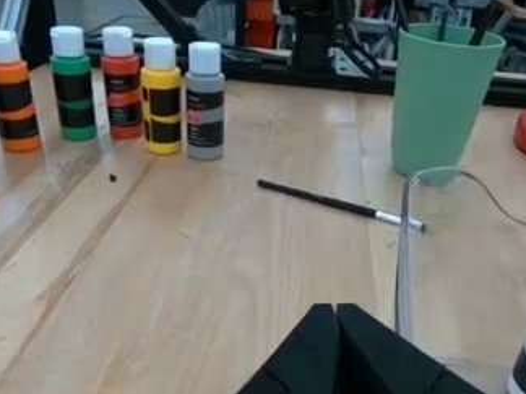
Sharing only one half of the picture, right or left, which half would mostly show the green cup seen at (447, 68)? Return JSON.
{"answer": "right"}
If the grey-labelled bottle seen at (205, 78)'s image x-coordinate (increasing rightward) were mistakenly reported using the green cup's, would the value be too small or too large? Return JSON.
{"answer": "too large"}
